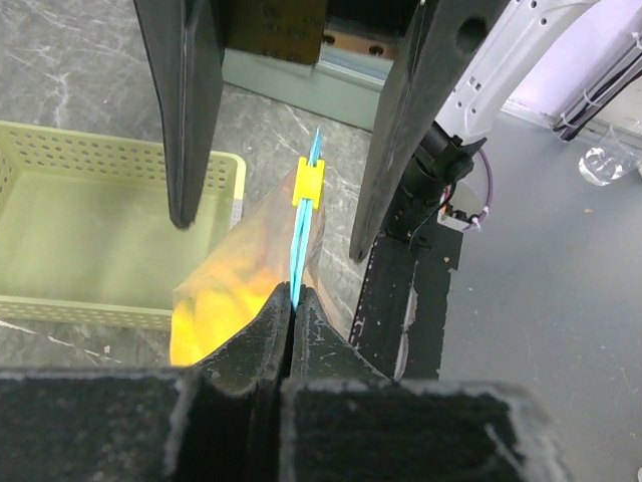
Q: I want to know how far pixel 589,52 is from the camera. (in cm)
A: Approx. 71.6 centimeters
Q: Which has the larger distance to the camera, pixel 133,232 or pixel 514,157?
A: Pixel 514,157
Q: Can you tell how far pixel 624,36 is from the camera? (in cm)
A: Approx. 67.6 centimeters
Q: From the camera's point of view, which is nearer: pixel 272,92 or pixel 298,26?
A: Pixel 298,26
